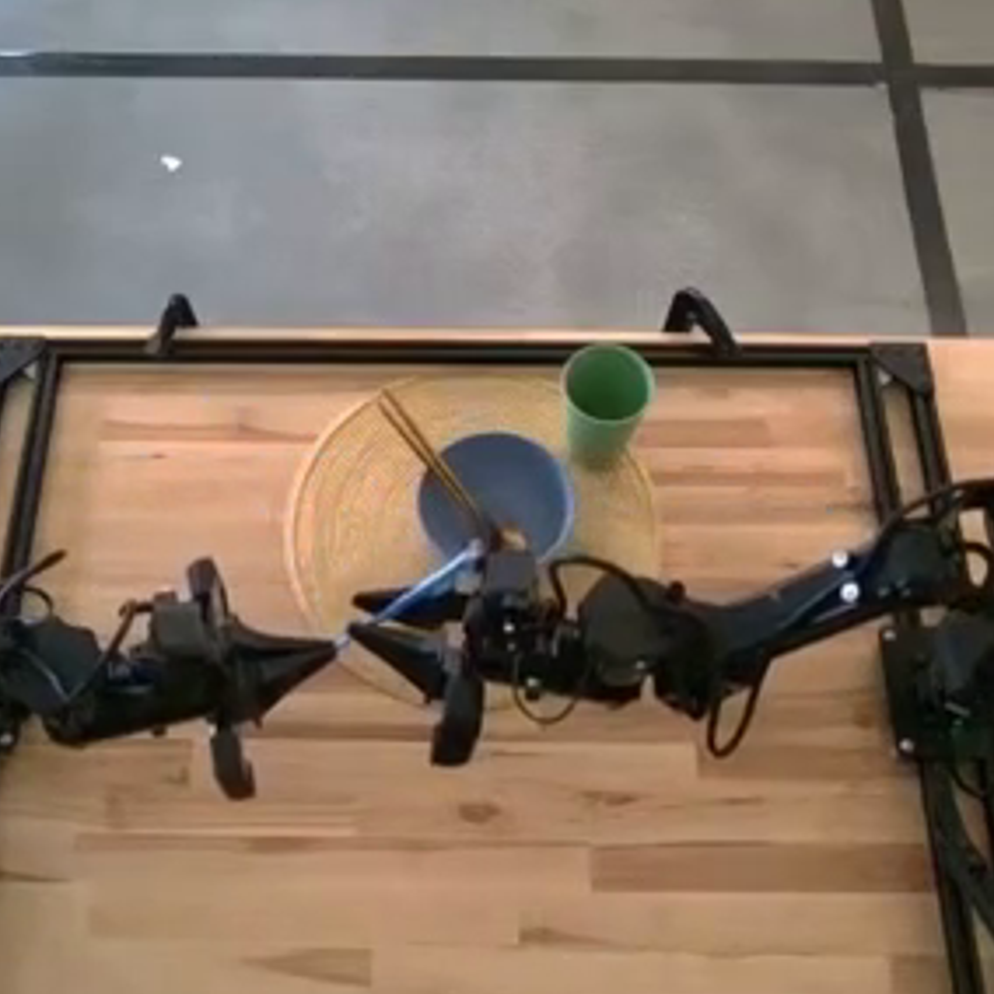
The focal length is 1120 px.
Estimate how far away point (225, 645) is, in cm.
83.6
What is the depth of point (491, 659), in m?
0.789
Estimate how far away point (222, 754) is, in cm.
76.7
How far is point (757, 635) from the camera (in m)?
0.768
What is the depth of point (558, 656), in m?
0.790
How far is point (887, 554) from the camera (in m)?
0.704
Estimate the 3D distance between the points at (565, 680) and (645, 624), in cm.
9.4
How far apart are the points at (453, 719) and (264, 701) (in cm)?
17.6
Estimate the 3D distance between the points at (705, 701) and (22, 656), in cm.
47.6
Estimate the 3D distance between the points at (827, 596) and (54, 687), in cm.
50.9
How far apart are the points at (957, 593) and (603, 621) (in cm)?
21.6
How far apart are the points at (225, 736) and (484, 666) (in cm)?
18.7
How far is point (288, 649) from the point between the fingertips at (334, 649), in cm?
3.4
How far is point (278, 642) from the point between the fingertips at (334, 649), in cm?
4.2
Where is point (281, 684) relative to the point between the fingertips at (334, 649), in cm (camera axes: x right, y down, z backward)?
-3.9, 2.6, 0.3
